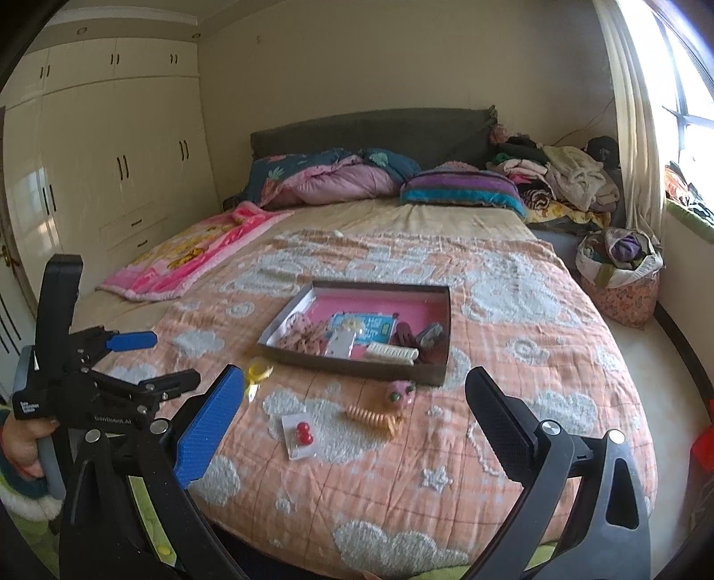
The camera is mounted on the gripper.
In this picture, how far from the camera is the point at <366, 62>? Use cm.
I'd say 175.2 cm.
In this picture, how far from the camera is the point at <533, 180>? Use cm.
I'd say 131.5 cm.
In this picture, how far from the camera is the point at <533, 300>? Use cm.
I'd say 49.9 cm.
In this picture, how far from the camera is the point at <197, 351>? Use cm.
I'd say 47.4 cm.
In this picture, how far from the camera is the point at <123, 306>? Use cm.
I'd say 70.4 cm.
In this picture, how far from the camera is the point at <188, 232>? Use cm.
I'd say 142.2 cm.
